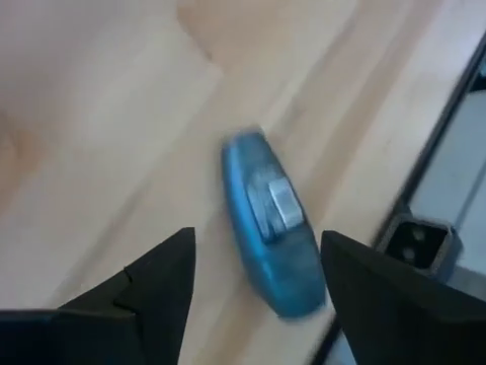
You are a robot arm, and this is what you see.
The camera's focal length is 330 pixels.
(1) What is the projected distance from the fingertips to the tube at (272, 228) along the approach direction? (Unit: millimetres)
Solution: 59 mm.
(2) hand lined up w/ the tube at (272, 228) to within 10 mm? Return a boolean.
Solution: False
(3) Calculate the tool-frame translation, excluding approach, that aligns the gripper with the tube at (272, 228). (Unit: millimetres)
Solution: 13 mm to the right, 25 mm down.
